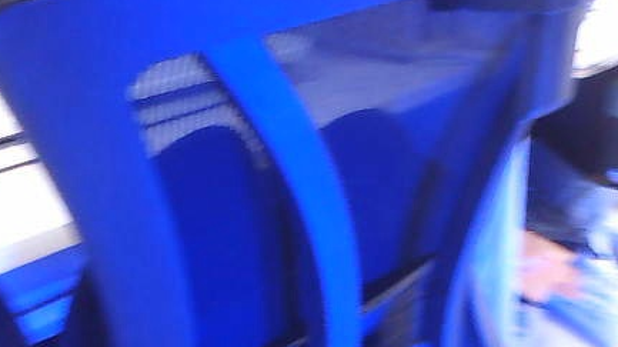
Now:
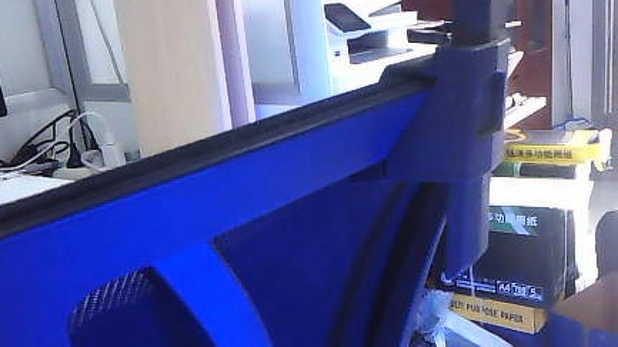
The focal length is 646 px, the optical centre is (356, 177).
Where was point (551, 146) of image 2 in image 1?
out of view
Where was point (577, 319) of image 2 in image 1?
out of view
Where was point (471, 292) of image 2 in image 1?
out of view
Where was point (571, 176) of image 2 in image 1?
out of view
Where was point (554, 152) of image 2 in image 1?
out of view
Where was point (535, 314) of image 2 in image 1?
out of view
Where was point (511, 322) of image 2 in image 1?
out of view
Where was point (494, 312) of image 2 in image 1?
out of view
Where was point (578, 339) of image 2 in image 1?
out of view
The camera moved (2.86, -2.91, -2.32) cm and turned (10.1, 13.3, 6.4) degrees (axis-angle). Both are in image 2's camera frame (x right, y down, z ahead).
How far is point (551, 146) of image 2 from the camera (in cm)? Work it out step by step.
Same point in image 1: out of view, so can't triangulate
Estimated depth ≈ 172.9 cm
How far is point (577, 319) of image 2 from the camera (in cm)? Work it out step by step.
Same point in image 1: out of view, so can't triangulate
Estimated depth ≈ 154.6 cm
